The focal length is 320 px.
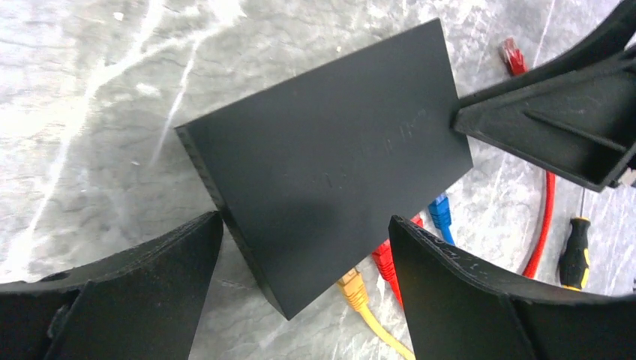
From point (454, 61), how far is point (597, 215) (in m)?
0.355

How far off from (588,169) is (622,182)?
1.6 centimetres

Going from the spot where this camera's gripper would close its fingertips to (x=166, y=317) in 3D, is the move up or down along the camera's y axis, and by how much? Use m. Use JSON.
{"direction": "down", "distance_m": 0.024}

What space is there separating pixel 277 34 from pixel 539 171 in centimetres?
30.3

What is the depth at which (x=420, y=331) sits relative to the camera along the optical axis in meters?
0.105

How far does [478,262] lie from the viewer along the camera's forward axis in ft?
0.301

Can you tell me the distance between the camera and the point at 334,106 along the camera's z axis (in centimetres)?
15.3

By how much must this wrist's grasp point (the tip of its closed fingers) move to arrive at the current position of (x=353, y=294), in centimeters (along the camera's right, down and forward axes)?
(2.7, 4.7, 3.6)

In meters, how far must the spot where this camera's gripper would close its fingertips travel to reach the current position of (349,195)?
0.028

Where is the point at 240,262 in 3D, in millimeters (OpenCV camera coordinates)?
(-38, 40, 162)

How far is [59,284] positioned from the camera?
0.066 m

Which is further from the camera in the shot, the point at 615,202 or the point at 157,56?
the point at 615,202

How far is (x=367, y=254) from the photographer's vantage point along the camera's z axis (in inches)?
6.82

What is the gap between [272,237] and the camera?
142 millimetres

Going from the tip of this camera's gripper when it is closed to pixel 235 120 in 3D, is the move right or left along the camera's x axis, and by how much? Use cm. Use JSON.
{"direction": "left", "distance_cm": 2.6}

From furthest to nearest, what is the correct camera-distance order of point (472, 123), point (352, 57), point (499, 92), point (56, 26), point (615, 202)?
point (615, 202)
point (499, 92)
point (472, 123)
point (352, 57)
point (56, 26)

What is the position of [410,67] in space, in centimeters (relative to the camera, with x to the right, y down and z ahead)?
(5.2, -6.3, 17.8)

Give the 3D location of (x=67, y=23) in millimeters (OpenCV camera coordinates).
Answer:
(-92, -58, 117)

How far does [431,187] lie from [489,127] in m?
0.047

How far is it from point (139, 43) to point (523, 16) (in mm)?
312

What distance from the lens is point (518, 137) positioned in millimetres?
184

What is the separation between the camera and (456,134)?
0.206 m

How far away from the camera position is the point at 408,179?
0.607 ft

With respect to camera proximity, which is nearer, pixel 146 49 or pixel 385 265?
pixel 146 49

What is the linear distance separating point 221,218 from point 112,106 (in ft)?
0.211

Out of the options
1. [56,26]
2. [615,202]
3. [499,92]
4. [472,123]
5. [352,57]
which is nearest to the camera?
[56,26]
